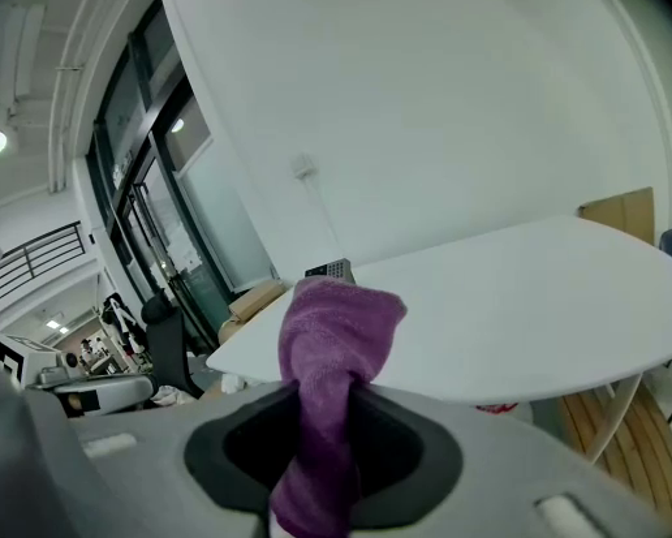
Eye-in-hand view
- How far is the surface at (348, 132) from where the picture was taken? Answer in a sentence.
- The surface at (348, 132) appears at a camera distance of 720mm.
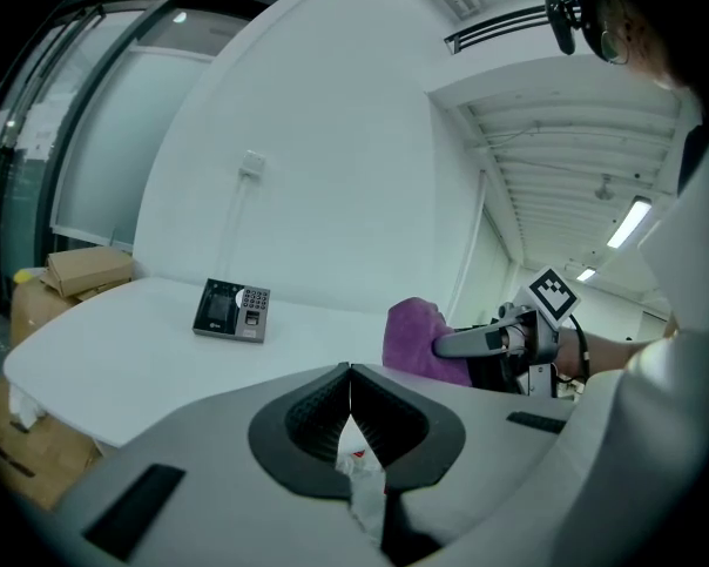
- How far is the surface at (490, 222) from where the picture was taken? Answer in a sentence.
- The surface at (490, 222) appears at a camera distance of 2474mm.
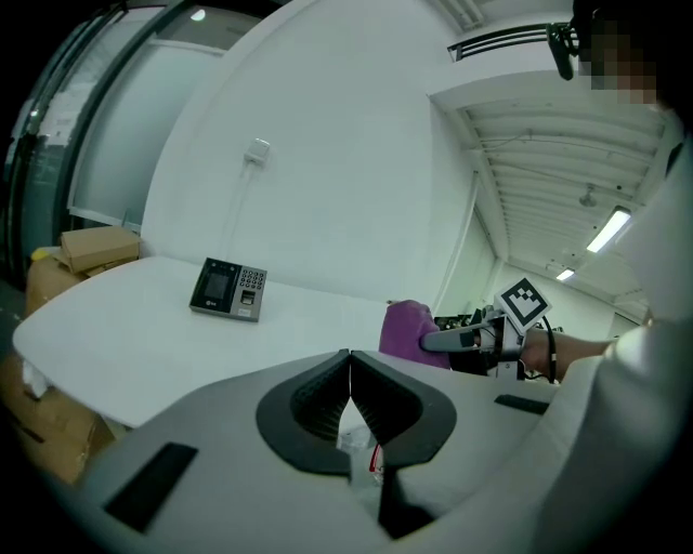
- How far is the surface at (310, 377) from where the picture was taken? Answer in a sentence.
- The surface at (310, 377) appears at a camera distance of 73mm.
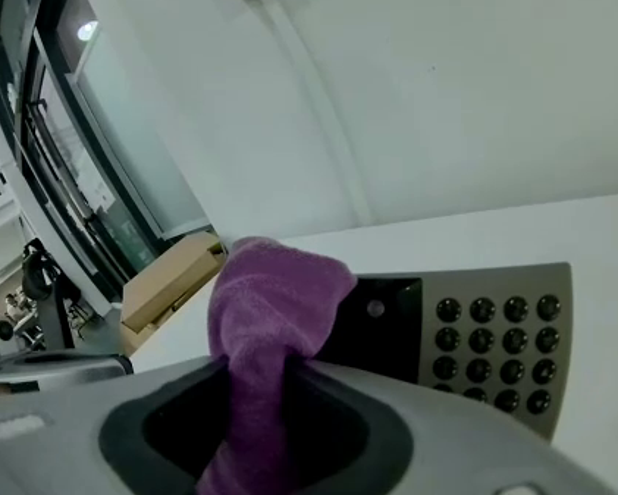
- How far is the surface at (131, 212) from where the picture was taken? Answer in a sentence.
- The surface at (131, 212) appears at a camera distance of 1075mm.
